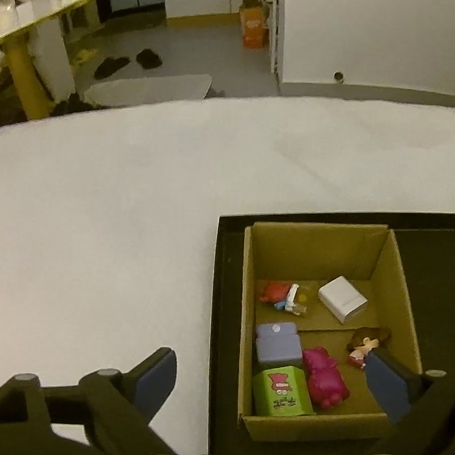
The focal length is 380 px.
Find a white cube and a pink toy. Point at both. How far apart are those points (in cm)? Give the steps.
White cube: pixel (340, 297), depth ≈ 40.3 cm
Pink toy: pixel (326, 385), depth ≈ 33.2 cm
Difference in the image plane ≈ 7.8 cm
Depth difference = 40.3 - 33.2 = 7.1 cm
Distance = √(difference in the image plane² + depth difference²) = √(7.8² + 7.1²) = 10.5 cm
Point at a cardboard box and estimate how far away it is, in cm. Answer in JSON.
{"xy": [309, 253], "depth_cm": 39.9}
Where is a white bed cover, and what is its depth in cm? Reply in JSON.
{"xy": [53, 248], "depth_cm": 48.1}
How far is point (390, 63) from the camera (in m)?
1.48
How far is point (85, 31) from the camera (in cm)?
231.4
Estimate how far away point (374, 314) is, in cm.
40.7
